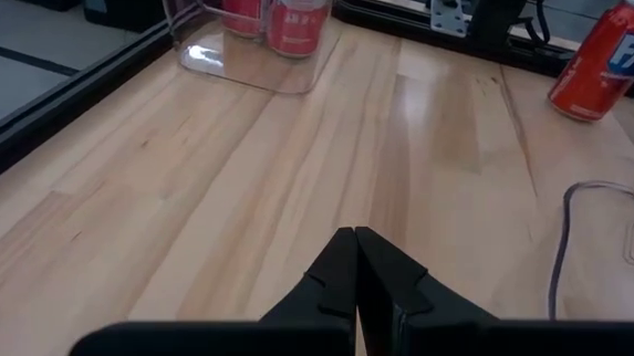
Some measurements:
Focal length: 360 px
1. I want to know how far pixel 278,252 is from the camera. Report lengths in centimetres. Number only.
23.2
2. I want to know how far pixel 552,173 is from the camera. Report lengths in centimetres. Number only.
34.0
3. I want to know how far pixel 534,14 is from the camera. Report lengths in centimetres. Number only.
50.4
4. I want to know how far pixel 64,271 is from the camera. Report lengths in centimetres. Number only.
20.0
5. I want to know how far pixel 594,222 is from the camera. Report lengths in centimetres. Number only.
29.9
